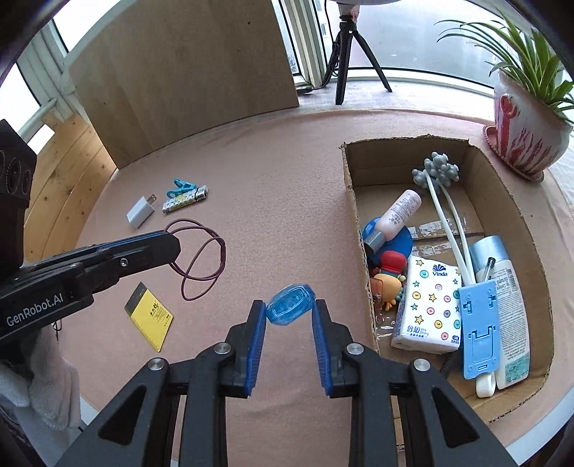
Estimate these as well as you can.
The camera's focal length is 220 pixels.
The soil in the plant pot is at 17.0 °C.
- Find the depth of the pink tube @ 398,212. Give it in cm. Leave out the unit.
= 17.2
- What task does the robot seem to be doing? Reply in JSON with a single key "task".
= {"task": "moving small items between the table and a cardboard box"}
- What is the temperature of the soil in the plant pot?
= 17.0 °C
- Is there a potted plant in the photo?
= Yes, there is a potted plant in the photo.
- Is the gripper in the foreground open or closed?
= The gripper is open, with a gap between its two fingers.
